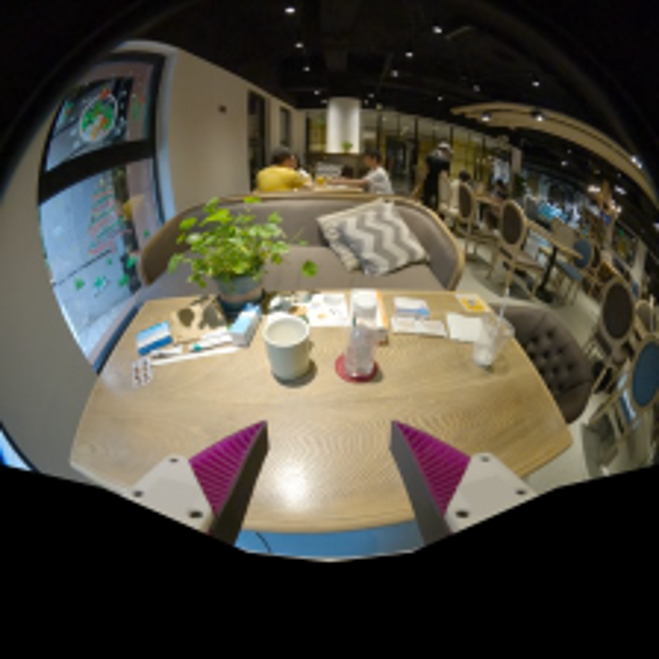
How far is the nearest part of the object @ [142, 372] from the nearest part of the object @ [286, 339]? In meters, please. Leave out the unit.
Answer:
0.29
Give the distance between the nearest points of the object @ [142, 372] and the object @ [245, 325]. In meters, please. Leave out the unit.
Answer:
0.22
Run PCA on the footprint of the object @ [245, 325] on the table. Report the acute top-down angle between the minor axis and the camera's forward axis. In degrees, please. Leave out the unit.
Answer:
79
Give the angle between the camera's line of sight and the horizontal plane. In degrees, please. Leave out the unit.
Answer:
40
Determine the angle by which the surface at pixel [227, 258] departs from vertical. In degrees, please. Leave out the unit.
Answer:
46
